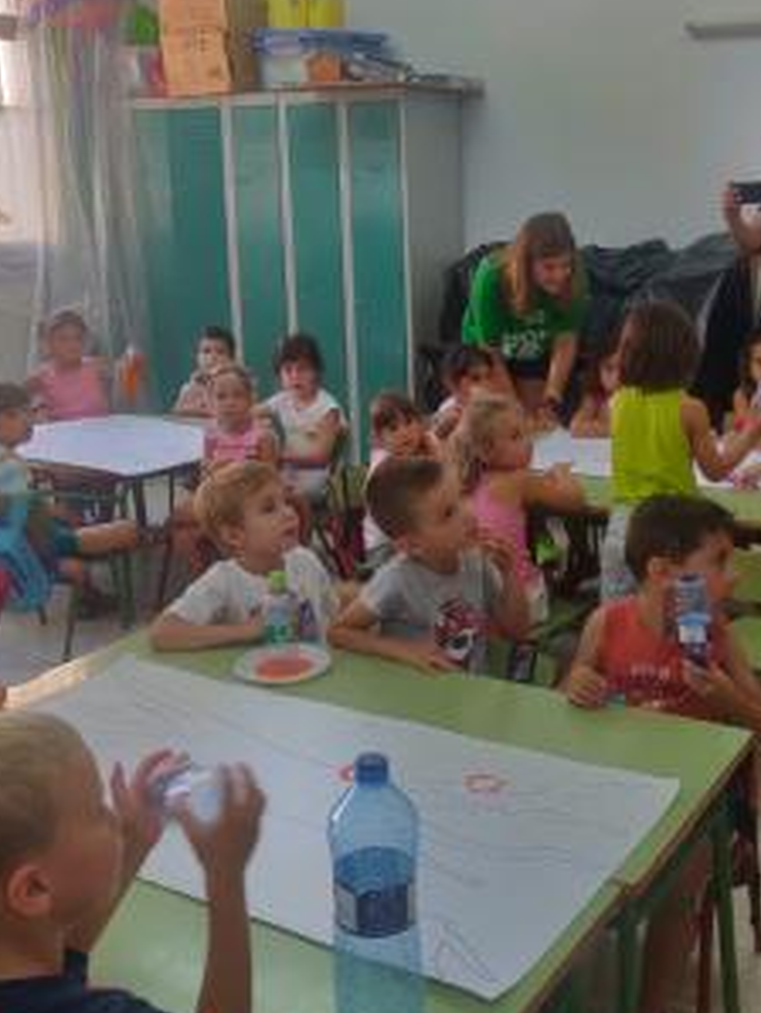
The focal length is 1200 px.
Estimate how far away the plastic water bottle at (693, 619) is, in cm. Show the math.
Opposite edges: (691, 573), (694, 663)
Actual size ≈ 14.7 cm
Size in pixels = √((694 - 691)² + (663 - 573)²) = 90 px
Distance from the camera = focal length · actual size / size in pixels = 1200 · 14.7 / 90 = 196.0 cm
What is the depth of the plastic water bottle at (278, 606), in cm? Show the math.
Opposite edges: (280, 569), (279, 644)
Actual size ≈ 12.6 cm
Size in pixels = √((280 - 279)² + (644 - 569)²) = 75 px
Distance from the camera = focal length · actual size / size in pixels = 1200 · 12.6 / 75 = 201.6 cm
